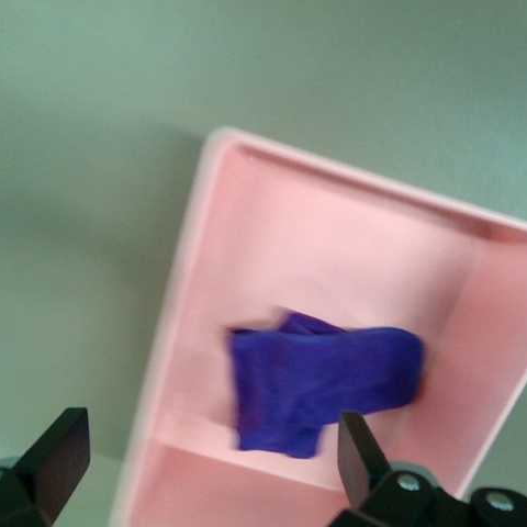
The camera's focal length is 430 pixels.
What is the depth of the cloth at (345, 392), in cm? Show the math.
True size ≈ 16.8 cm
Edge pixels: (234, 376), (411, 402)
Size in the image = √((411 − 234)² + (402 − 376)²) = 179 px
Distance = focal length × true size / size in the image = 430 × 16.8 / 179 = 40.4 cm
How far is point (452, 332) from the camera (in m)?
0.37
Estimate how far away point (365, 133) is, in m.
0.33
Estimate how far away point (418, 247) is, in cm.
35.8
